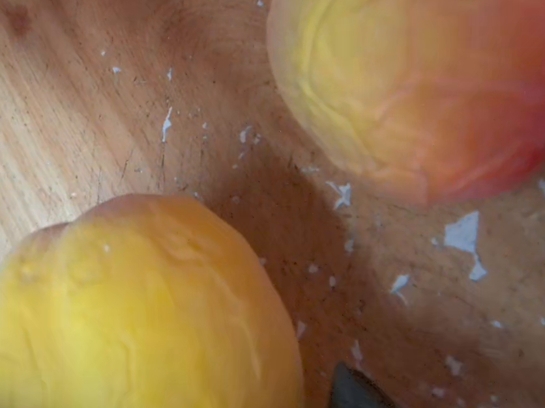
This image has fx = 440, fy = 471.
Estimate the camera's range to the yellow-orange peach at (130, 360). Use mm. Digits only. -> 78
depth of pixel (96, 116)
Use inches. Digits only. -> 6.3
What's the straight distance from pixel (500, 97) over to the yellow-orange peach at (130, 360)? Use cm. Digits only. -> 7.8
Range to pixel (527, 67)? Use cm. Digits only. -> 8.9
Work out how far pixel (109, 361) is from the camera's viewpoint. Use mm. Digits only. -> 78
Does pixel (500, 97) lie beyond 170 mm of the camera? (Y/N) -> N
